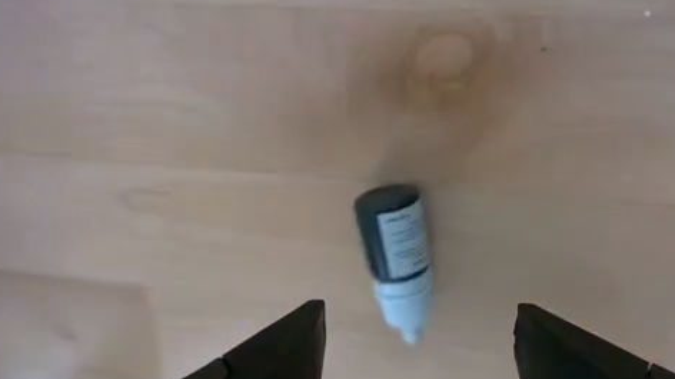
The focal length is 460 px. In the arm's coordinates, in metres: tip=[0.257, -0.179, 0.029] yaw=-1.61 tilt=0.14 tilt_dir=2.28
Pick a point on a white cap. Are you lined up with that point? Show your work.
White cap: pixel (405, 296)
Where the gripper would land: (419, 256)
Error right in the image ≈ -0.003 m
Error up in the image ≈ -0.013 m
Image right, in the arm's axes = (cos(yaw), sin(yaw)) = (cos(-1.61), sin(-1.61)) = (-0.039, -0.999)
Image up, in the arm's axes = (-sin(yaw), cos(yaw)) = (0.999, -0.039)
Move = error right * image right + error up * image up = -0.003 * (-0.039, -0.999) + (-0.013) * (0.999, -0.039) = (-0.013, 0.004) m
New position = tip + move = (0.257, -0.179) + (-0.013, 0.004) = (0.244, -0.175) m
Length of the move = sqrt((-0.013)^2 + 0.004^2) = 0.014 m
Lined up (within 0.02 m)? 0.014 < 0.02, so yes
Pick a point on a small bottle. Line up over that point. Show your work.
Small bottle: pixel (389, 206)
Where the gripper would land: (419, 256)
Error right in the image ≈ -0.010 m
Error up in the image ≈ 0.015 m
Image right, in the arm's axes = (cos(yaw), sin(yaw)) = (cos(-1.61), sin(-1.61)) = (-0.039, -0.999)
Image up, in the arm's axes = (-sin(yaw), cos(yaw)) = (0.999, -0.039)
Move = error right * image right + error up * image up = -0.010 * (-0.039, -0.999) + 0.015 * (0.999, -0.039) = (0.015, 0.009) m
New position = tip + move = (0.257, -0.179) + (0.015, 0.009) = (0.272, -0.170) m
Length of the move = sqrt(0.015^2 + 0.009^2) = 0.017 m
Lined up to begin with (within 0.02 m)? 0.017 < 0.02, so yes
